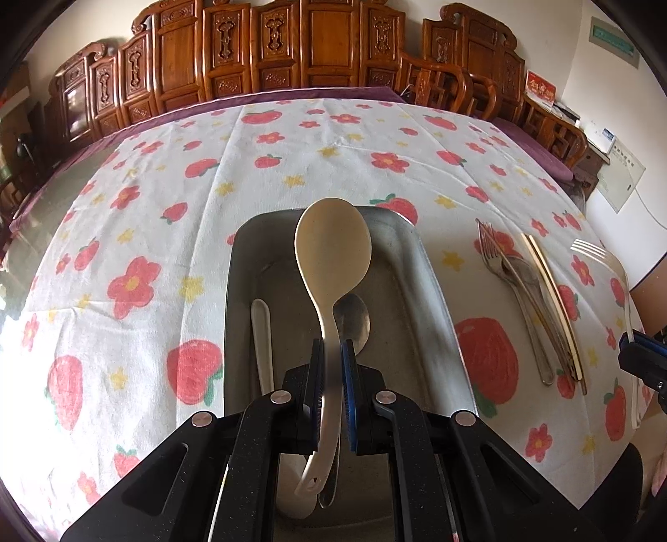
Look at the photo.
<question>Which one's further back, the point at (540, 321) or the point at (441, 106)? Answer in a sentence.</question>
<answer>Between the point at (540, 321) and the point at (441, 106), the one lying at greater depth is the point at (441, 106).</answer>
<question>How far does the camera sit from the point at (445, 117)? Measure in millimetres. Answer in a sentence.</question>
<answer>The range from the camera to the point at (445, 117) is 480 millimeters.</answer>
<question>quick q: the point at (247, 156) under 150 millimeters from the cam?</question>
<answer>No</answer>
<question>In this picture, how far from the camera is the point at (435, 213)? Measure in millimetres. Answer in a sentence.</question>
<answer>The estimated depth of the point at (435, 213) from the camera is 262 millimeters.</answer>
